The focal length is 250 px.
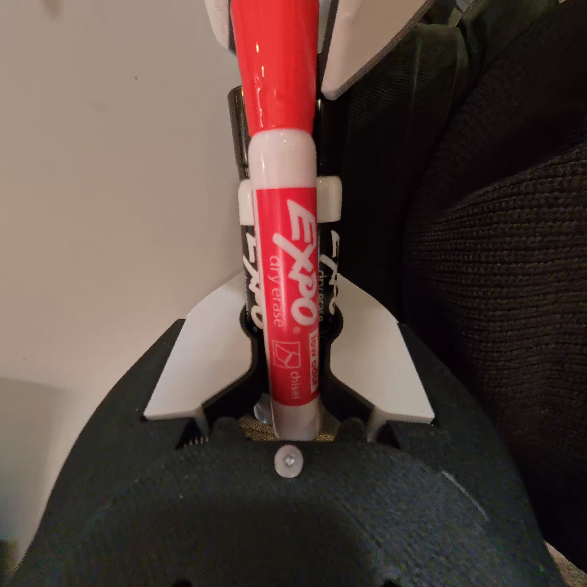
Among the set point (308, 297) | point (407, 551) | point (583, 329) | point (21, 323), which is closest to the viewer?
point (407, 551)

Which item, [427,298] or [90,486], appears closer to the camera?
[90,486]

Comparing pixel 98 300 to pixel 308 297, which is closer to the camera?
pixel 308 297

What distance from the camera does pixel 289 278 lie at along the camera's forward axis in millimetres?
66

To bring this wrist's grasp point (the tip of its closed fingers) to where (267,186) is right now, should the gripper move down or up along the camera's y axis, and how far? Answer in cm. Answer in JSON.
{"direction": "up", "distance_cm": 1.6}

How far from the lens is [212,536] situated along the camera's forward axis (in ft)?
0.133

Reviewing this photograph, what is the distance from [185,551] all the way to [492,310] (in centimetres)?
16.3

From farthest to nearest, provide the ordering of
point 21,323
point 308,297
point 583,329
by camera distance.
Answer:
point 21,323
point 583,329
point 308,297

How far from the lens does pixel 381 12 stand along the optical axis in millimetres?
49

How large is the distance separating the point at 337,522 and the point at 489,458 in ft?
0.124

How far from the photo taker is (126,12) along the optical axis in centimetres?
12.1

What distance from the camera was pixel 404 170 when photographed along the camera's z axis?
19.6 cm

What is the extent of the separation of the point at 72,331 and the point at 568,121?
0.290m

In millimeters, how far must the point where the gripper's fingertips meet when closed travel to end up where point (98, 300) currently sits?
113

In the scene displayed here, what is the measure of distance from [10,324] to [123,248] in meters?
0.078

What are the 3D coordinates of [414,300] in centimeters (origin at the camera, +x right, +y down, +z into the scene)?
(9.0, 0.5, 18.3)

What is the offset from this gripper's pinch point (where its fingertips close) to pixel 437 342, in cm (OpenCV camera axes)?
(10.3, 4.4, 2.9)

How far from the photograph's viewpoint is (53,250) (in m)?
0.136

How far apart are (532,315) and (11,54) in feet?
0.954

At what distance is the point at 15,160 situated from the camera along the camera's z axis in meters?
0.127

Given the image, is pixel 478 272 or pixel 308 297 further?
pixel 478 272

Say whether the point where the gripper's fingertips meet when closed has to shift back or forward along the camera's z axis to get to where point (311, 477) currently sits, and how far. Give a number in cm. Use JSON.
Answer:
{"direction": "back", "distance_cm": 9.7}

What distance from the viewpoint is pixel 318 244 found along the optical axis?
0.079 metres

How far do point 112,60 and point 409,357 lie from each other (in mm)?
193

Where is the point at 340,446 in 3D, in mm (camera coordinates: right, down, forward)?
(10, 33, 53)

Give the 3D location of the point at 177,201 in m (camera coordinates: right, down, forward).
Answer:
(-0.065, -0.052, 0.139)

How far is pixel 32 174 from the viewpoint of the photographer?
0.423 ft
